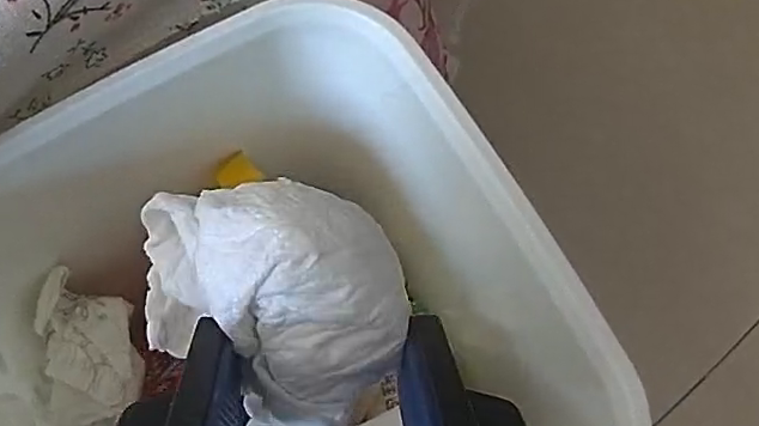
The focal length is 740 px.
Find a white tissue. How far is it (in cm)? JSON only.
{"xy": [289, 268], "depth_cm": 11.7}
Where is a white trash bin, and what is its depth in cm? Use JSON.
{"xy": [322, 90], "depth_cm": 30.8}
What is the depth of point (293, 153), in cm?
35.4
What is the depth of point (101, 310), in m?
0.344
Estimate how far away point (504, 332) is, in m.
0.273
